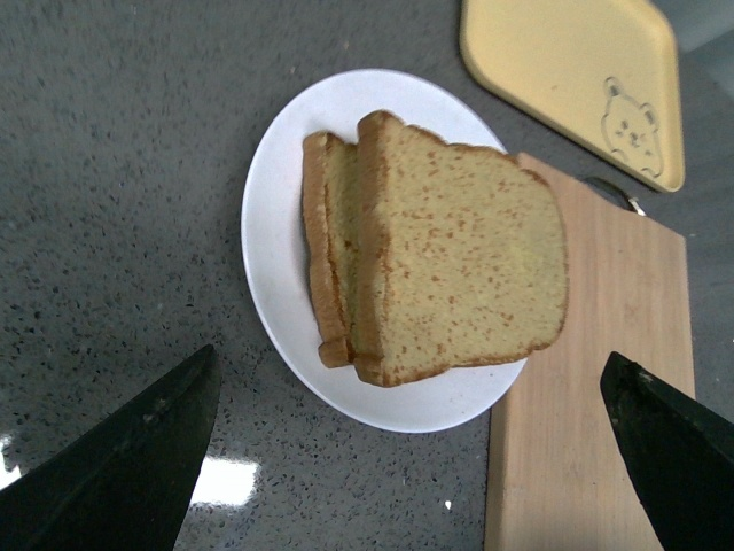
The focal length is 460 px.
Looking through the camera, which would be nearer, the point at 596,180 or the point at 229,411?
the point at 229,411

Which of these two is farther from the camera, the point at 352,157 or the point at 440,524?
the point at 440,524

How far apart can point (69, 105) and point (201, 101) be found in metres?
0.058

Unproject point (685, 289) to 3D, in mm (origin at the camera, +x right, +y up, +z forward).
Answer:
(309, -7, 439)

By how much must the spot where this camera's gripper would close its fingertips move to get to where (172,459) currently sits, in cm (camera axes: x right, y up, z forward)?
(-4.4, -1.2, -2.3)

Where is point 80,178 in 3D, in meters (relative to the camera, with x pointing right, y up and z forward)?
(-0.123, 0.045, 0.196)

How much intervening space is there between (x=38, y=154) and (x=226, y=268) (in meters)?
0.090

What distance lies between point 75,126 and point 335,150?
11.5 cm

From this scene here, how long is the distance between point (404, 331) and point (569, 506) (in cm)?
20.5

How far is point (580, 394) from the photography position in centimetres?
32.6

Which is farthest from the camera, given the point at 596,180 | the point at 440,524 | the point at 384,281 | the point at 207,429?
the point at 596,180

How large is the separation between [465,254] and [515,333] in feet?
0.174

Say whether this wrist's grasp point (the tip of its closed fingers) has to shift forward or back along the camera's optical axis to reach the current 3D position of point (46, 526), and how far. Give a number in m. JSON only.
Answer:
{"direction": "back", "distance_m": 0.046}

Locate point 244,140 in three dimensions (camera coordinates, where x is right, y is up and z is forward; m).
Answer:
(-0.064, 0.074, 0.240)

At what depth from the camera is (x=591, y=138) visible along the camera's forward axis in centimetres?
41.6

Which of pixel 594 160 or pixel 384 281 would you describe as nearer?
pixel 384 281

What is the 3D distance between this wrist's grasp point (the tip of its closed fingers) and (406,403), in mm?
141

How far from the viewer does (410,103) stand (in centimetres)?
27.1

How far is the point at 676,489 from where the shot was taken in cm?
8.0

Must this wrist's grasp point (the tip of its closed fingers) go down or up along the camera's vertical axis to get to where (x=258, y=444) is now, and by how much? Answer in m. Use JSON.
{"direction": "down", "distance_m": 0.058}

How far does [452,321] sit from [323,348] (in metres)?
0.060

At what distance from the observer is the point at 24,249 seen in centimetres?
18.1

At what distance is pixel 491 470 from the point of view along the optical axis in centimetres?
28.4

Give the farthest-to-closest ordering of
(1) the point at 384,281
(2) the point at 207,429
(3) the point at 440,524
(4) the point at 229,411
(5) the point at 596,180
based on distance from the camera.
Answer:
(5) the point at 596,180 → (3) the point at 440,524 → (4) the point at 229,411 → (1) the point at 384,281 → (2) the point at 207,429

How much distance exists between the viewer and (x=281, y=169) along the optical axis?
21.8 centimetres

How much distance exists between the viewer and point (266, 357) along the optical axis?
0.224 m

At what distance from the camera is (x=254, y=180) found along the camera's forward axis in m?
0.205
